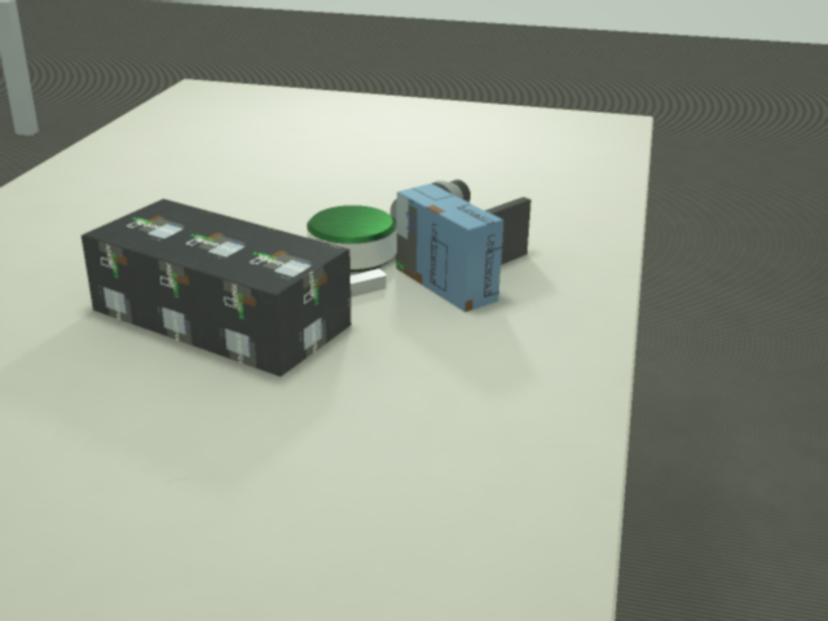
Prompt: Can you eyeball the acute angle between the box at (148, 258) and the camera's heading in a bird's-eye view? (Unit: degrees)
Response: about 60 degrees

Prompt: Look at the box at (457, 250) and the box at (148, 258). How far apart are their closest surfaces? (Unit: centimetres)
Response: about 9.1 cm

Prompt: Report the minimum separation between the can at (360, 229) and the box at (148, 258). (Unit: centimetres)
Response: about 7.4 cm

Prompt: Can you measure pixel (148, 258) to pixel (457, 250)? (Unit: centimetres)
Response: about 25.0 cm

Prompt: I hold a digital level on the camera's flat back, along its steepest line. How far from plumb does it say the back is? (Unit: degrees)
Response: about 28 degrees

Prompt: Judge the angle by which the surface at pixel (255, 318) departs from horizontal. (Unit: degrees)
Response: about 90 degrees

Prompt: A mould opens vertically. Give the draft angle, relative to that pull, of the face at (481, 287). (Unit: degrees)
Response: about 0 degrees

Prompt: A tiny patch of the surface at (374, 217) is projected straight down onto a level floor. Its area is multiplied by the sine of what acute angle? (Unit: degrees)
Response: about 90 degrees

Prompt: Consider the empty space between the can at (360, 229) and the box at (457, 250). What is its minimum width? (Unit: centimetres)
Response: about 1.1 cm

